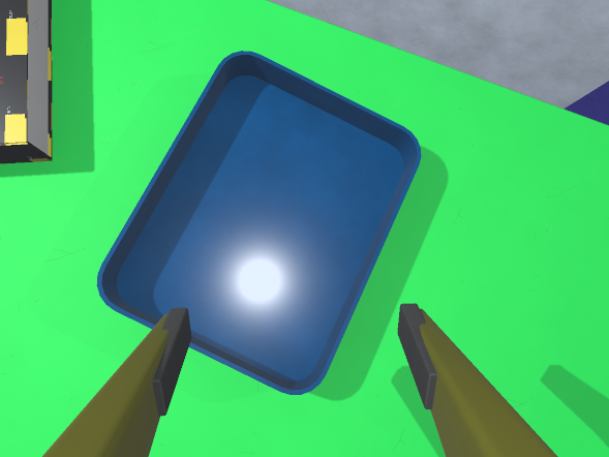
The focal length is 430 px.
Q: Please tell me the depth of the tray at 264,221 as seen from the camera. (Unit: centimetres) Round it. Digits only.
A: 28
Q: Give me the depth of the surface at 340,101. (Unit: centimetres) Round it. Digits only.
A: 28
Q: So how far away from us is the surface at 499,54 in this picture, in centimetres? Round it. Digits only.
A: 79
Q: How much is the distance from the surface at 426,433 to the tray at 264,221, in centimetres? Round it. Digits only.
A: 17
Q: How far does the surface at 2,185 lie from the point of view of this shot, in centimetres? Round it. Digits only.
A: 27
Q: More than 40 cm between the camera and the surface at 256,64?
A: no
